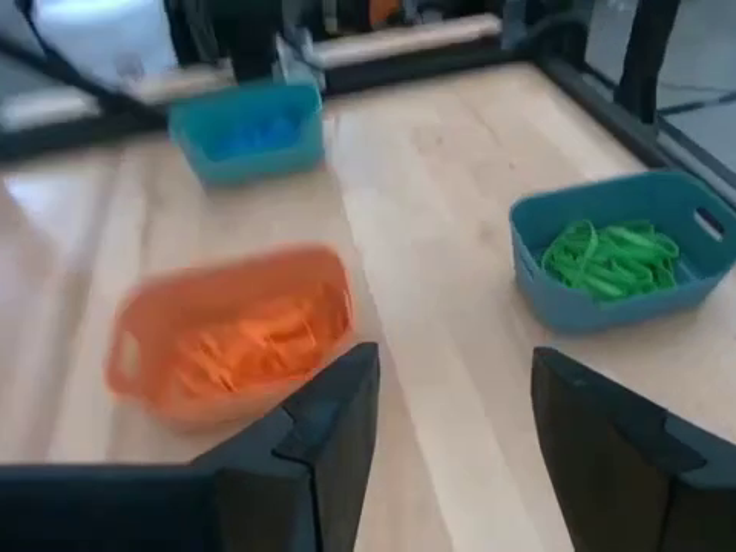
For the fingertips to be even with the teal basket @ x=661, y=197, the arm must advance 299 millimeters.
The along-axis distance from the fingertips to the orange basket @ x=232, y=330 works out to 225 millimeters.
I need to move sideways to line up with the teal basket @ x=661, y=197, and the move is 186 millimeters right.
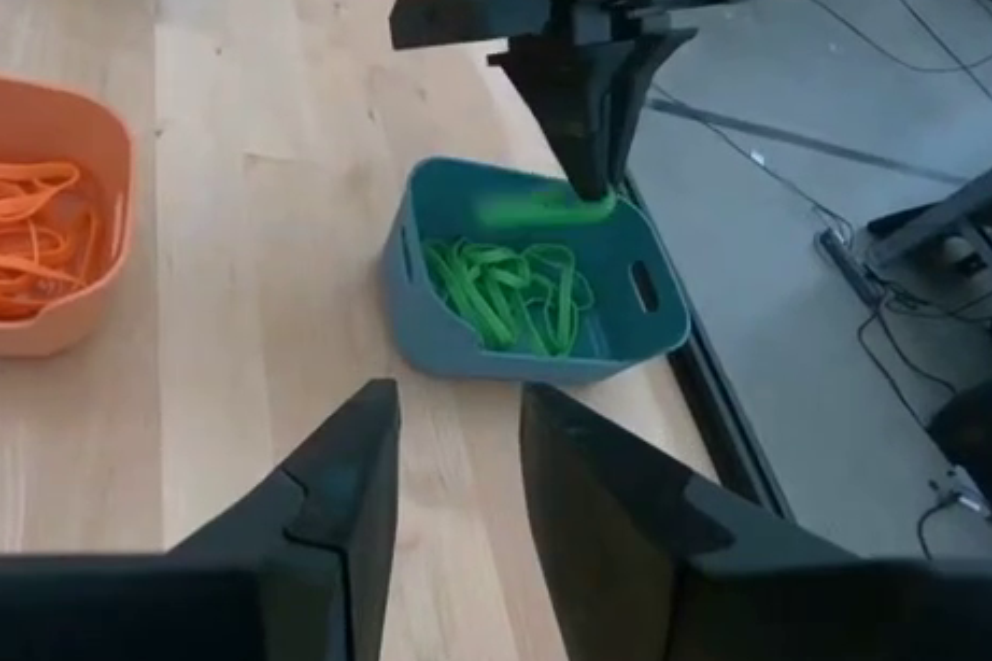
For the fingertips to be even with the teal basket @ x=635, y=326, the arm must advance 258 millimeters.
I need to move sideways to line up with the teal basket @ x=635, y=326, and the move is 119 millimeters right.
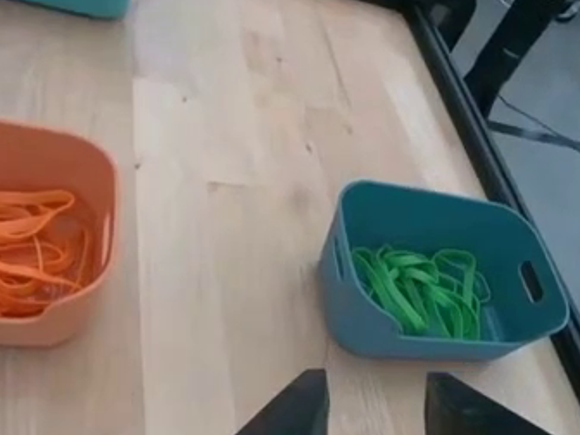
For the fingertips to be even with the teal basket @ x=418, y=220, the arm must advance 285 millimeters.
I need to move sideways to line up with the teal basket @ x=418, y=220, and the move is 51 millimeters right.
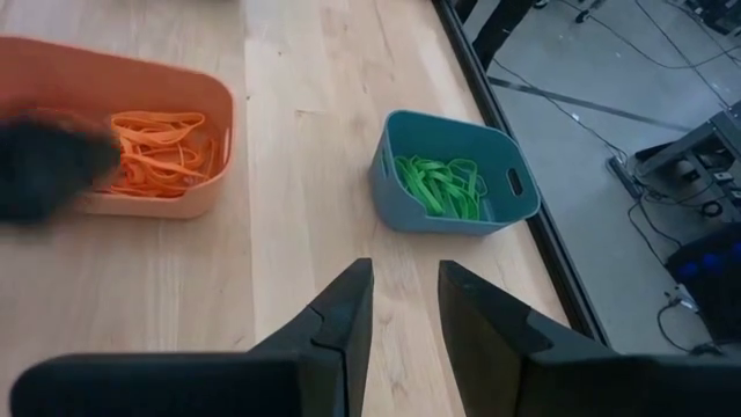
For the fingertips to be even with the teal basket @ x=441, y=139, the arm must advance 286 millimeters.
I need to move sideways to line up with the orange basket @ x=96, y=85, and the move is 207 millimeters left.
